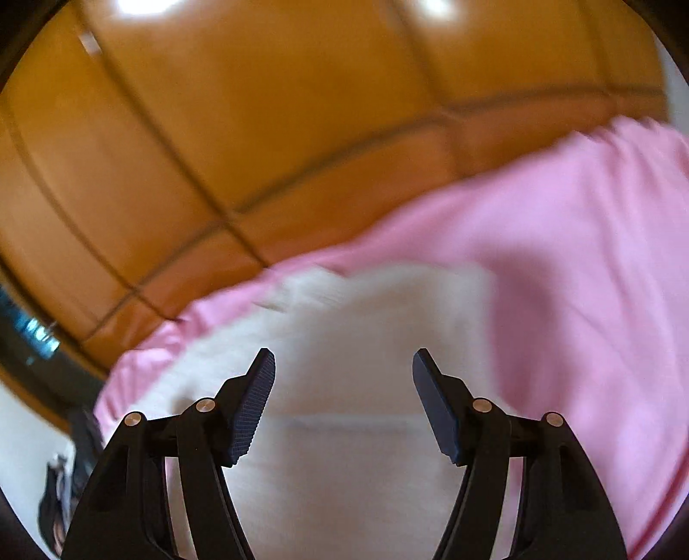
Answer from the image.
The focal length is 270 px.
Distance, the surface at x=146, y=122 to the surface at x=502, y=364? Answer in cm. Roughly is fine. 54 centimeters
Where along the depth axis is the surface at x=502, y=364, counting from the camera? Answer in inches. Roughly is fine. 8 inches
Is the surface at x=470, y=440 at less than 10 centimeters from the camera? yep
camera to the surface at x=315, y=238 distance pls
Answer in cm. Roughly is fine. 43 centimeters
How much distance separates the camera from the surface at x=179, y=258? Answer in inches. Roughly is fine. 18 inches
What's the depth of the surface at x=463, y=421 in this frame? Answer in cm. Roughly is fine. 7 centimeters
